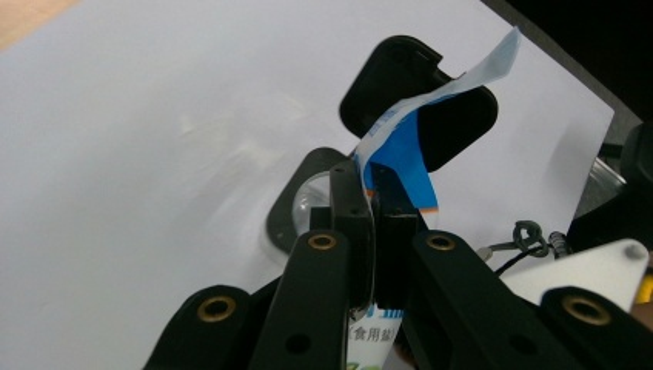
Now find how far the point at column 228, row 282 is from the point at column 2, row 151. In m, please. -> It comes to 0.190m.
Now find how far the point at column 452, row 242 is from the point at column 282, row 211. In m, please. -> It comes to 0.137m.
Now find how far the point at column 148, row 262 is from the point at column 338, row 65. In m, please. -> It comes to 0.247m.
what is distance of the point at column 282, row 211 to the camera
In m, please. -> Depth: 0.200m.
